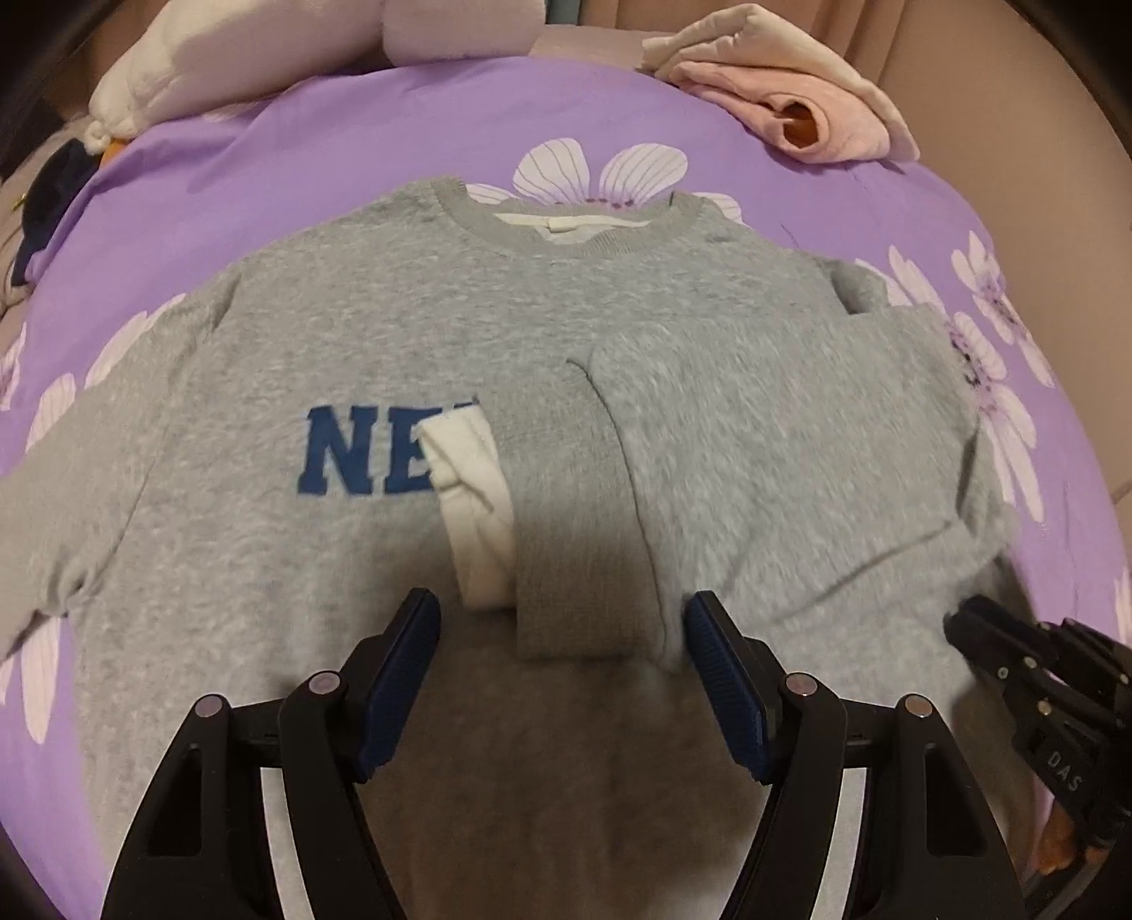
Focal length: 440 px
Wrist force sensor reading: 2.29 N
> Compare the depth of the white inner cuff @ x=475, y=524 and the small grey sweatshirt @ x=354, y=339. Which is farther?
The small grey sweatshirt is farther.
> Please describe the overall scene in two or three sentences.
A grey sweatshirt with dark blue lettering lies on a purple bed covering printed with white flowers, and one of its sleeves is laid across the chest. The black jaws of a gripper with blue pads are positioned over the garment, and part of another black gripper is visible at the right edge. Pale, soft items and a folded pink and cream cloth rest at the far side of the bed.
> Give me the width of the ribbed cuff @ x=573, y=537, please.
I'd estimate 3.5 centimeters.
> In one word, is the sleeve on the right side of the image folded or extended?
Folded
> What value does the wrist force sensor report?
2.29 N
